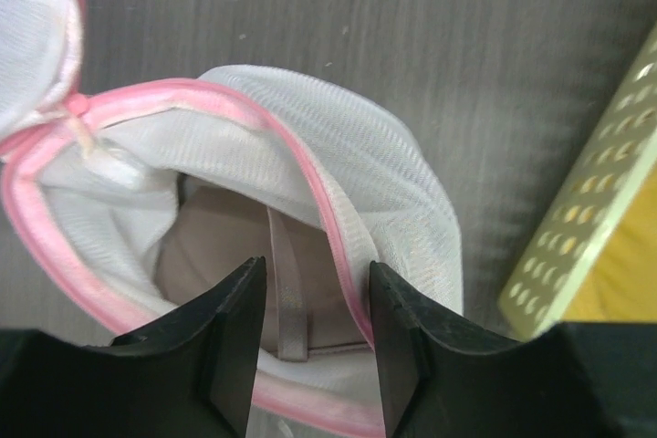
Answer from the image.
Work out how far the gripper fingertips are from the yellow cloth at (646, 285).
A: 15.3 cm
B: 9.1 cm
A
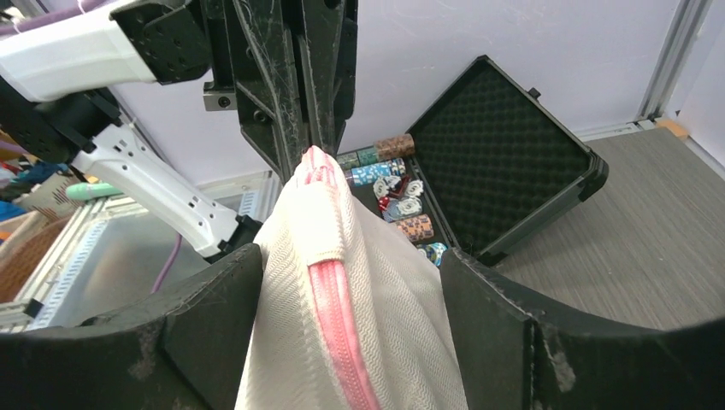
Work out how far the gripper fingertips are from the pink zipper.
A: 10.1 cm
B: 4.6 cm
B
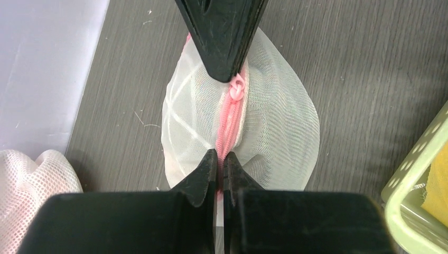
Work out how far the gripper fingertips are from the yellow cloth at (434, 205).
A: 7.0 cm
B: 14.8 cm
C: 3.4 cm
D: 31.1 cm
B
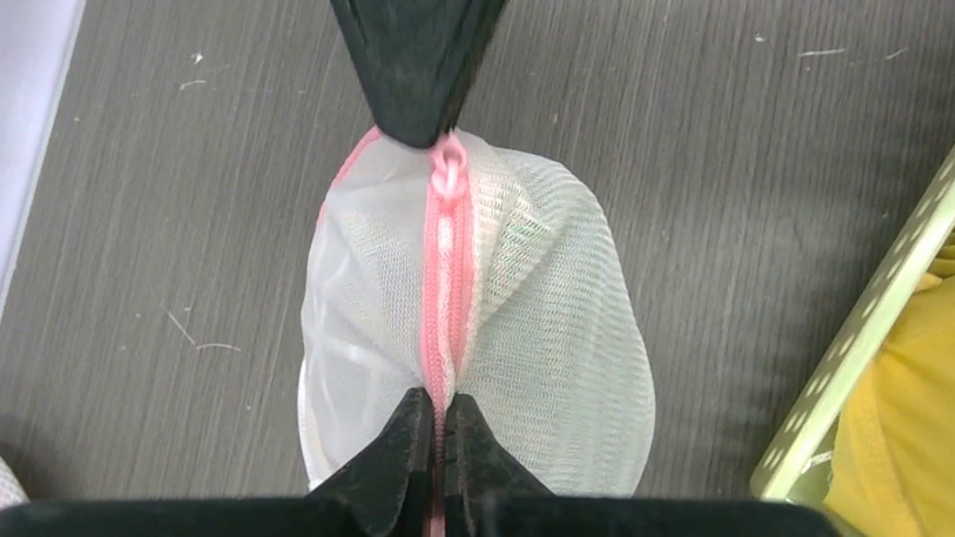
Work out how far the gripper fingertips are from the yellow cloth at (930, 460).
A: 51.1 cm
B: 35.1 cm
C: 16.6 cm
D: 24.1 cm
C
